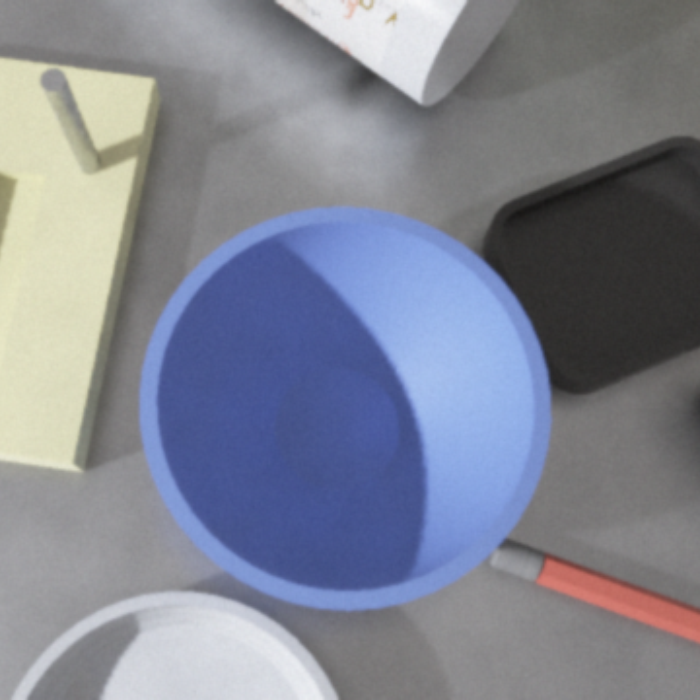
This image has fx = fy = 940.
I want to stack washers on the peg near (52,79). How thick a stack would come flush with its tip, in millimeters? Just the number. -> 49
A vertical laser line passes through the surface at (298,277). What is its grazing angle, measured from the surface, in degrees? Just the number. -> 33
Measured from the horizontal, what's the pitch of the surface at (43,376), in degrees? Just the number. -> 0
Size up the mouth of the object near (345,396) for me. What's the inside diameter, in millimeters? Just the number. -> 97
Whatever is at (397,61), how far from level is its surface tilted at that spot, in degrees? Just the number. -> 85
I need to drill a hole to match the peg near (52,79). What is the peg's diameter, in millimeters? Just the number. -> 7
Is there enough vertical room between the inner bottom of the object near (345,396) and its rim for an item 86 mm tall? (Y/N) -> N.
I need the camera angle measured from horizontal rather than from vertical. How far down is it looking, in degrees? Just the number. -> 74
